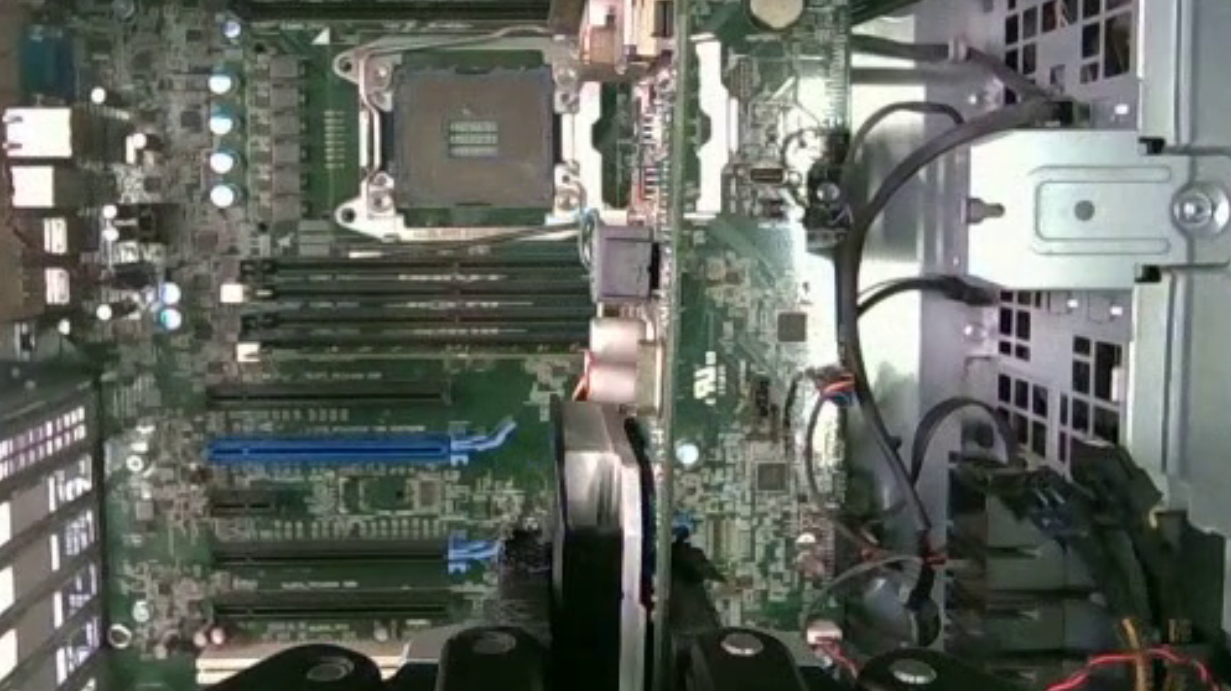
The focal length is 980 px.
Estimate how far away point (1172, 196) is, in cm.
29.5
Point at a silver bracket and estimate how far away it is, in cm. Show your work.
Location: (1071, 211)
Opposite edges: (1105, 130), (1105, 288)
Apparent size = 288 - 130 = 158 px
Physical size ≈ 4.8 cm
Depth = focal length * physical size / apparent size = 980 * 4.8 / 158 = 29.8 cm
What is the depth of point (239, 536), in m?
0.37
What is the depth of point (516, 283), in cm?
36.7
